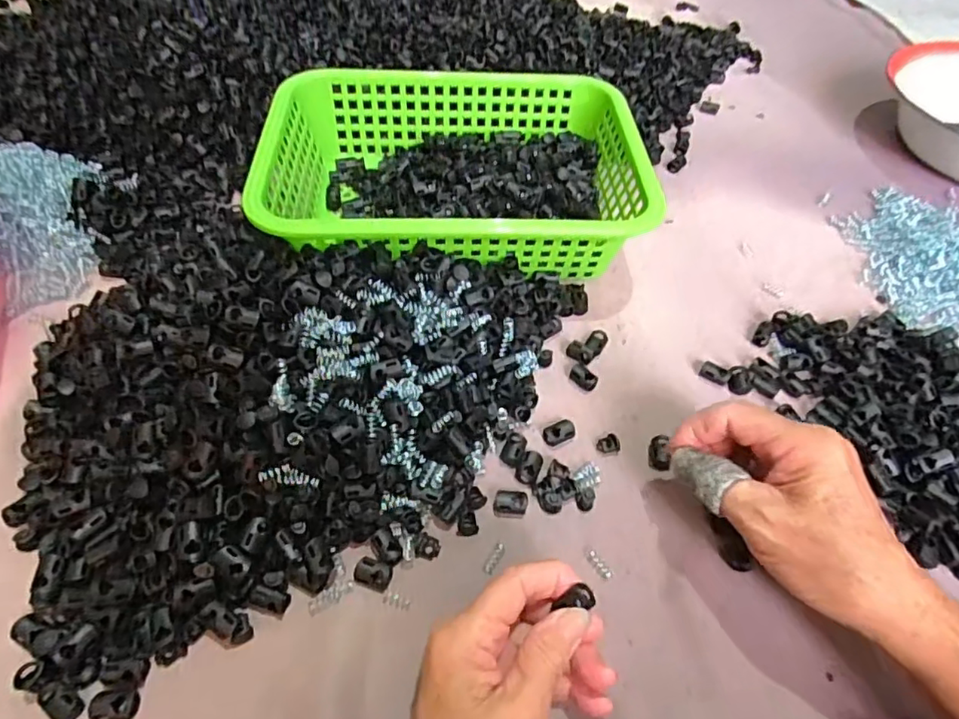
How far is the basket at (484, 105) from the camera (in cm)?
47.9
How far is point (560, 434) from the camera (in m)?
0.374
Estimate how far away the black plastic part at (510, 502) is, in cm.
34.6
